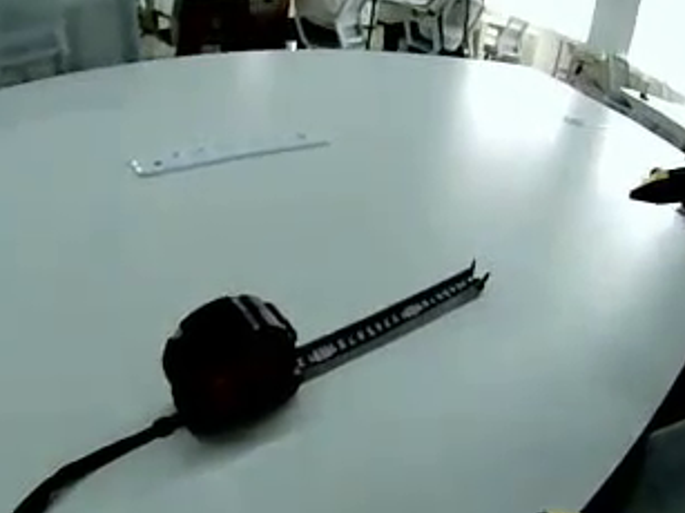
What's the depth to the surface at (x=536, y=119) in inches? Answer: 43.2 inches.
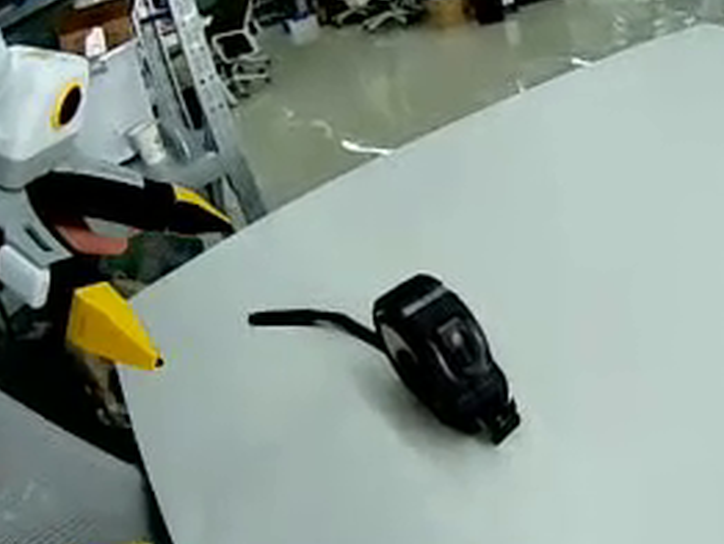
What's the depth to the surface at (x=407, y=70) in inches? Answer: 153.9 inches.
